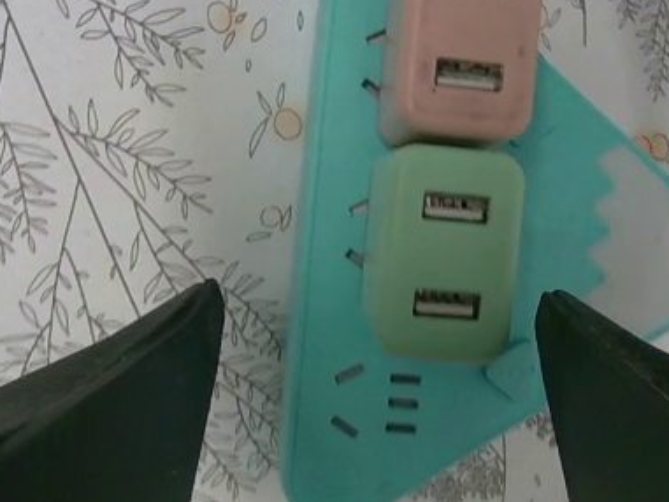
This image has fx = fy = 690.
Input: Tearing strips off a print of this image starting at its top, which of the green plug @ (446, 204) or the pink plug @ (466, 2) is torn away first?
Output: the pink plug
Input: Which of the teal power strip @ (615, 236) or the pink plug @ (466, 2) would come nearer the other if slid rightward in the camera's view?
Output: the pink plug
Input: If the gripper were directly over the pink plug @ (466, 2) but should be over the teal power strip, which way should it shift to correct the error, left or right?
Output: right
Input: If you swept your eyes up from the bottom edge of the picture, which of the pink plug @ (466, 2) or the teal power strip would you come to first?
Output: the teal power strip
